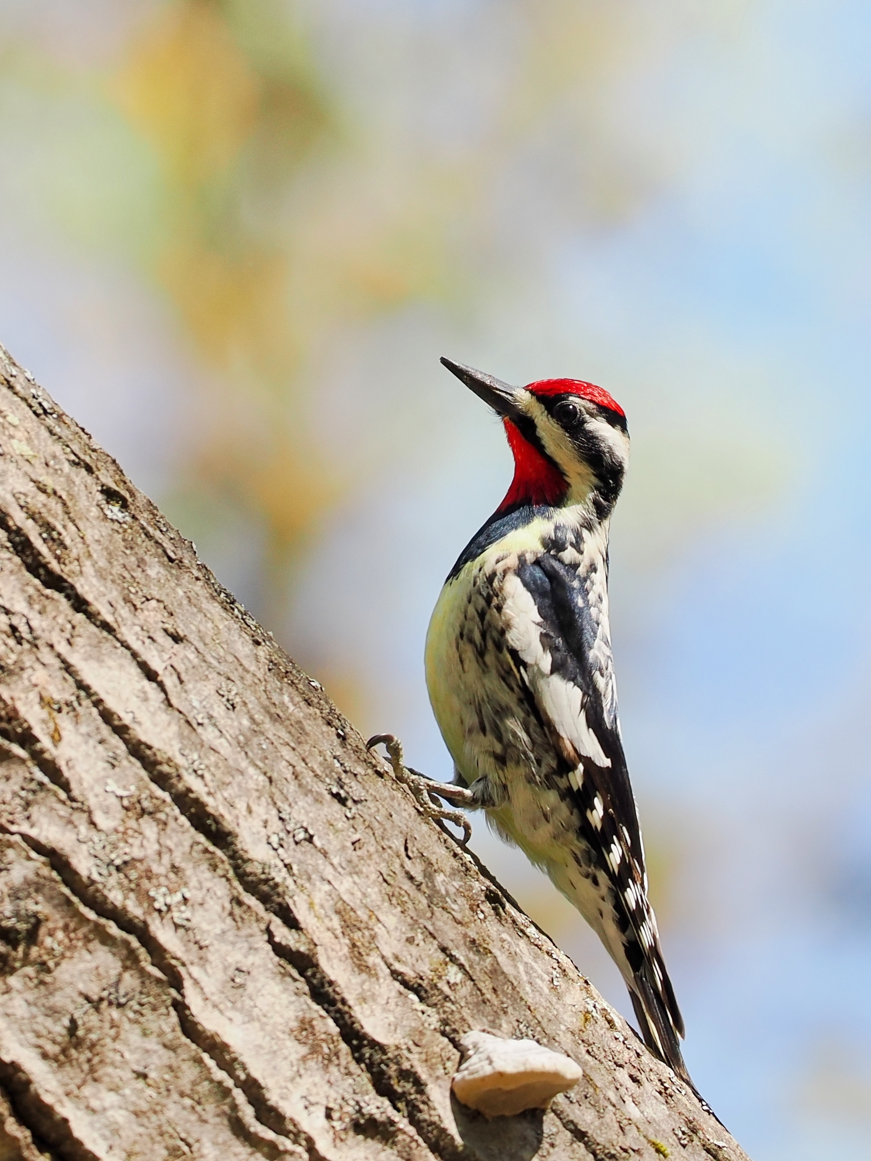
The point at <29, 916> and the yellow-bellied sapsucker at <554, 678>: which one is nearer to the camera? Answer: point at <29, 916>
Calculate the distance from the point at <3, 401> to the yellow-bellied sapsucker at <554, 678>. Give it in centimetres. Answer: 17.4
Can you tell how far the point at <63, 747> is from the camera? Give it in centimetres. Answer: 25.4
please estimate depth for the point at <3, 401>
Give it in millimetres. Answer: 268
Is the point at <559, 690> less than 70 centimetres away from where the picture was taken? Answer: yes
